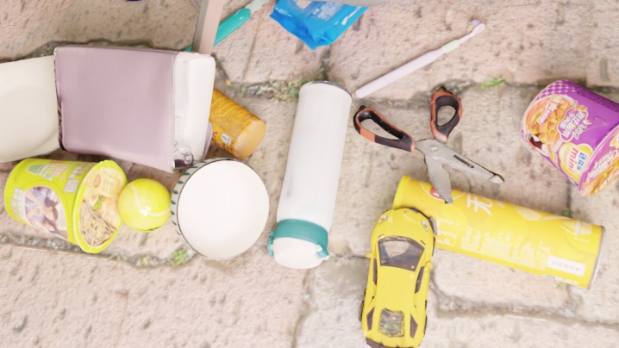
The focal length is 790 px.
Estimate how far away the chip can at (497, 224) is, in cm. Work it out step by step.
Edges: (392, 203), (597, 258)
Physical size across the view ≈ 23.1 cm
Size in the image = √((597 - 392)² + (258 - 203)²) = 212 px
Depth = focal length × physical size / size in the image = 790 × 23.1 / 212 = 86.1 cm
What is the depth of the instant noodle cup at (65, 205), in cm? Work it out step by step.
Edges: (4, 188), (124, 188)
Physical size across the view ≈ 14.6 cm
Size in the image = 124 - 4 = 120 px
Depth = focal length × physical size / size in the image = 790 × 14.6 / 120 = 96.1 cm
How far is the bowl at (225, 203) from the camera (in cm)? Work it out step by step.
Edges: (220, 158), (220, 260)
Physical size across the view ≈ 12.0 cm
Size in the image = 260 - 158 = 102 px
Depth = focal length × physical size / size in the image = 790 × 12.0 / 102 = 92.9 cm
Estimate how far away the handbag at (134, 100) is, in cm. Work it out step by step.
Edges: (57, 103), (211, 103)
Physical size across the view ≈ 19.2 cm
Size in the image = 211 - 57 = 154 px
Depth = focal length × physical size / size in the image = 790 × 19.2 / 154 = 98.5 cm
